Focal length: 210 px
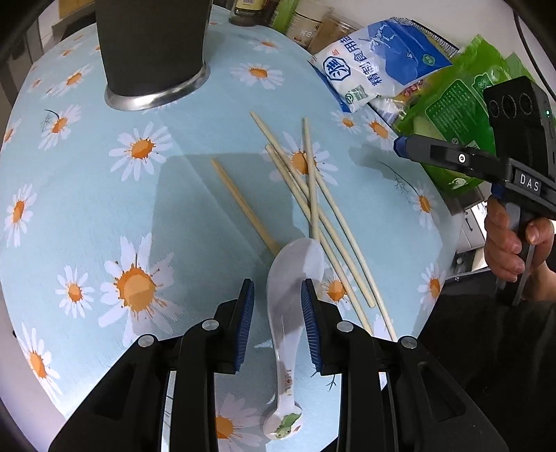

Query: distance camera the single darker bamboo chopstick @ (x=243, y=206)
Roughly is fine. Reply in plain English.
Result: The distance between the lens and the single darker bamboo chopstick @ (x=243, y=206) is 6 inches.
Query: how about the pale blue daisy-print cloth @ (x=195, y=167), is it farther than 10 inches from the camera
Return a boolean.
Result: False
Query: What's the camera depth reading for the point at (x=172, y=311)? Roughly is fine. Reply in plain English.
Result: The scene depth at the point at (x=172, y=311) is 4 inches.
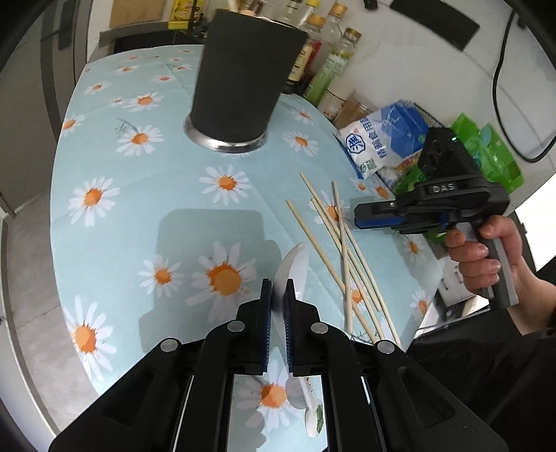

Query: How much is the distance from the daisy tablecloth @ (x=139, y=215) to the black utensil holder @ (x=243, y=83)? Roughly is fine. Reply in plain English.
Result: From the daisy tablecloth @ (x=139, y=215) to the black utensil holder @ (x=243, y=83) it is 6 inches.
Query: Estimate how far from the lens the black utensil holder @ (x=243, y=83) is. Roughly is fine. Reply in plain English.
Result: The z-distance from the camera to the black utensil holder @ (x=243, y=83) is 7 inches.
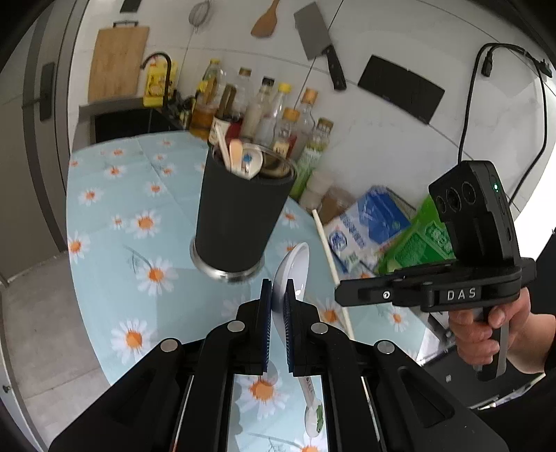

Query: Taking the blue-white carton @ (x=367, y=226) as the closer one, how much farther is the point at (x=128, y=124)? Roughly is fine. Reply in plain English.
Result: The camera's distance to the point at (x=128, y=124) is greater than its distance to the blue-white carton @ (x=367, y=226) by 13 inches.
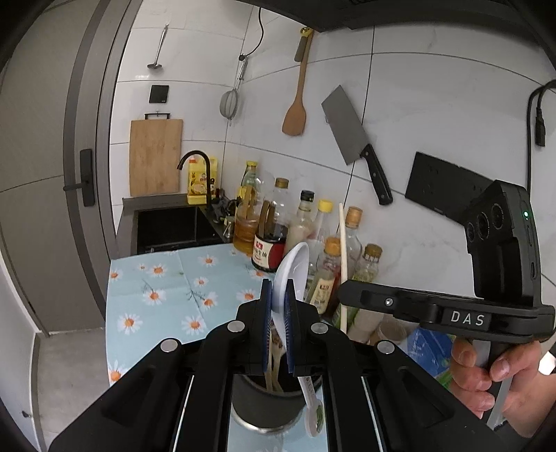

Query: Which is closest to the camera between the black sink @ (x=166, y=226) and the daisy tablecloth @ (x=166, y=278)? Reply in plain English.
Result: Of the black sink @ (x=166, y=226) and the daisy tablecloth @ (x=166, y=278), the lower depth value goes to the daisy tablecloth.
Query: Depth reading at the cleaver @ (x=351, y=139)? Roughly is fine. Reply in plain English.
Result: The cleaver @ (x=351, y=139) has a depth from the camera of 16 inches.
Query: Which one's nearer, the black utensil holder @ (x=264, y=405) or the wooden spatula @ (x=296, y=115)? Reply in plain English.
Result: Between the black utensil holder @ (x=264, y=405) and the wooden spatula @ (x=296, y=115), the one more in the foreground is the black utensil holder.
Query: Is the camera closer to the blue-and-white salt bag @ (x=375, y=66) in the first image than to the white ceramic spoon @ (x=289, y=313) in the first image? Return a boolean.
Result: False
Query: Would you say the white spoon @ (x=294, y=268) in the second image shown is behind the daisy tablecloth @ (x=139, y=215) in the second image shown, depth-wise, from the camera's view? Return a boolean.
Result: False
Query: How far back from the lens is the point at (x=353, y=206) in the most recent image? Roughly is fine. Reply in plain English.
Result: The point at (x=353, y=206) in the most recent image appears at a camera distance of 16 inches.
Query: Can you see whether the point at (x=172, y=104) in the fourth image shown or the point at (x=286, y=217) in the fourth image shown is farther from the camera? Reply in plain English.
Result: Of the point at (x=172, y=104) in the fourth image shown and the point at (x=286, y=217) in the fourth image shown, the one with the larger depth is the point at (x=172, y=104) in the fourth image shown.
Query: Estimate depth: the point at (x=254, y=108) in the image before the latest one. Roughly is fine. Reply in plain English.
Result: From where the picture was taken, the point at (x=254, y=108) in the image before the latest one is about 19 inches away.
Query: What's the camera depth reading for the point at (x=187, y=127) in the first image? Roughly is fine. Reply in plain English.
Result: The camera is separated from the point at (x=187, y=127) in the first image by 6 inches.
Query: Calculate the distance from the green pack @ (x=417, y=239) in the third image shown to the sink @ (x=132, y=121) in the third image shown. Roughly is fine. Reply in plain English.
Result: The segment joining the green pack @ (x=417, y=239) in the third image shown and the sink @ (x=132, y=121) in the third image shown has a length of 46 inches.
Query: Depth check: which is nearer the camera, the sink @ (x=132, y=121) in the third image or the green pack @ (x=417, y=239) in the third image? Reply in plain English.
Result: Between the green pack @ (x=417, y=239) in the third image and the sink @ (x=132, y=121) in the third image, the nearer to the camera turns out to be the green pack.
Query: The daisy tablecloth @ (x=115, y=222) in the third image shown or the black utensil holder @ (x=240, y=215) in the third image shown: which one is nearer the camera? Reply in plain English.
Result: Between the daisy tablecloth @ (x=115, y=222) in the third image shown and the black utensil holder @ (x=240, y=215) in the third image shown, the one closer to the camera is the black utensil holder.
